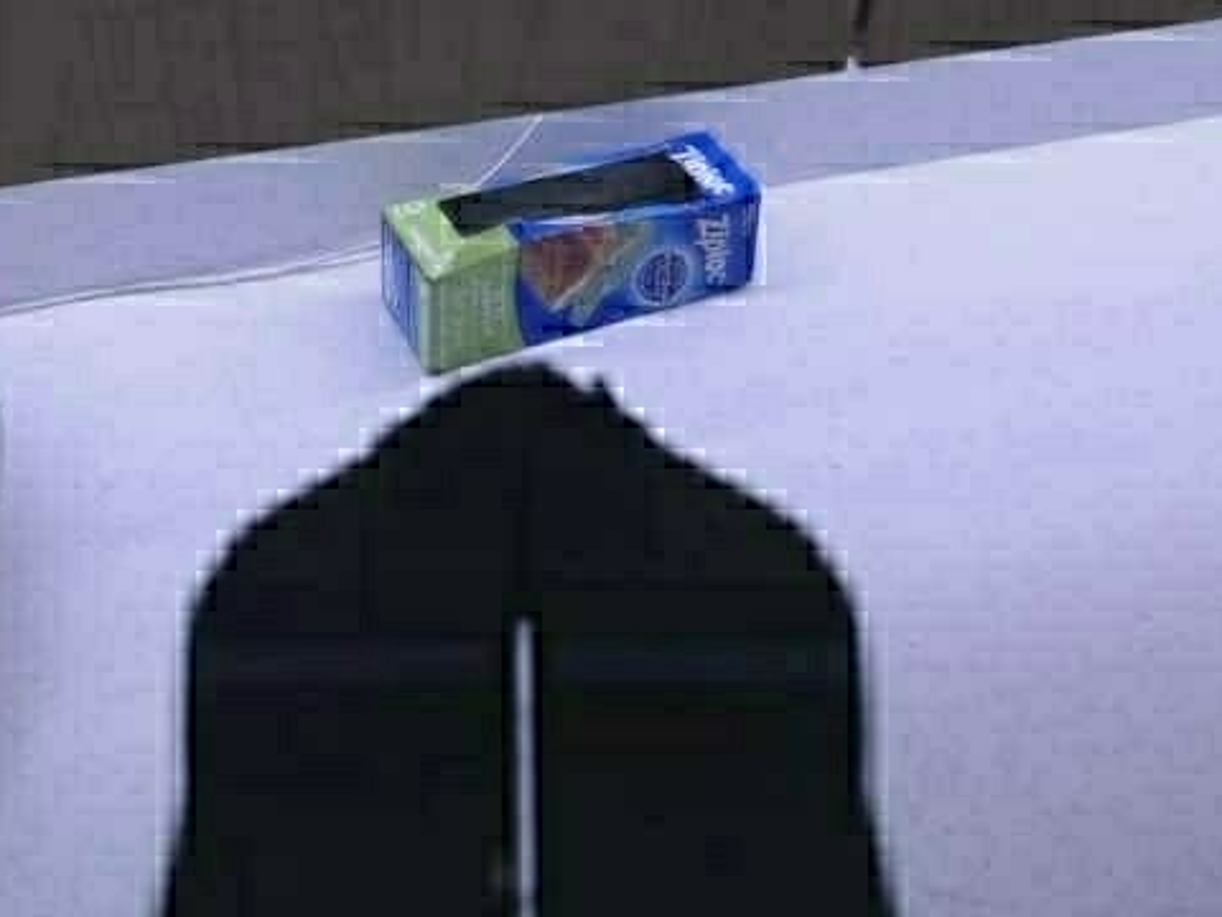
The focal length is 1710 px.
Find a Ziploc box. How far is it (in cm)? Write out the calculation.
Position in the image: (467, 253)
Edge pixels: (555, 174), (592, 327)
Apparent size = sqrt((592 - 555)^2 + (327 - 174)^2) = 157 px
Physical size: about 7.3 cm
Distance from the camera = focal length * physical size / apparent size = 1710 * 7.3 / 157 = 79.5 cm
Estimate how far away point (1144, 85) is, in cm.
92.5
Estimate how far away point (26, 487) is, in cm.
72.1
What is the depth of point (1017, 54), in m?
0.88
